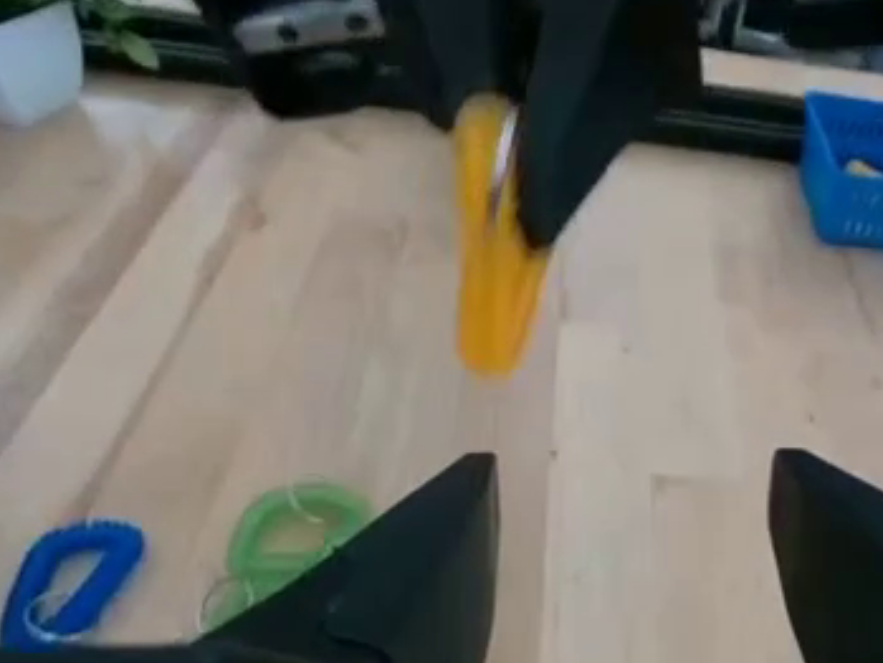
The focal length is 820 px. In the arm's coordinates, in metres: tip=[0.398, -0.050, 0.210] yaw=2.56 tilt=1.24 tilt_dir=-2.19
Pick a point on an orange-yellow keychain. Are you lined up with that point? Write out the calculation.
Orange-yellow keychain: pixel (504, 264)
Spot straight below the gripper: below the picture
Gap right in the picture ≈ -0.018 m
Gap up in the picture ≈ 0.057 m
Picture right, in the arm's axes = (cos(yaw), sin(yaw)) = (cos(2.56), sin(2.56)) = (-0.836, 0.549)
Picture up, in the arm's axes = (-sin(yaw), cos(yaw)) = (-0.549, -0.836)
Move = gap right × picture right + gap up × picture up = -0.018 × (-0.836, 0.549) + 0.057 × (-0.549, -0.836) = (-0.016, -0.058) m
Target = tip + move = (0.398, -0.050) + (-0.016, -0.058) = (0.382, -0.108) m
Length of the move = √((-0.016)² + (-0.058)²) = 0.060 m
Lined up (within 0.02 m)? 0.060 ≥ 0.02, so no
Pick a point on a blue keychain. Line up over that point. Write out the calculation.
Blue keychain: pixel (104, 580)
Spot straight below the gripper: below the picture
Gap right in the picture ≈ -0.156 m
Gap up in the picture ≈ 0.104 m
Picture right, in the arm's axes = (cos(yaw), sin(yaw)) = (cos(2.56), sin(2.56)) = (-0.836, 0.549)
Picture up, in the arm's axes = (-sin(yaw), cos(yaw)) = (-0.549, -0.836)
Move = gap right × picture right + gap up × picture up = -0.156 × (-0.836, 0.549) + 0.104 × (-0.549, -0.836) = (0.073, -0.173) m
Target = tip + move = (0.398, -0.050) + (0.073, -0.173) = (0.471, -0.223) m
Length of the move = √(0.073² + (-0.173)²) = 0.188 m
Already lined up (within 0.02 m)? 0.188 ≥ 0.02, so no
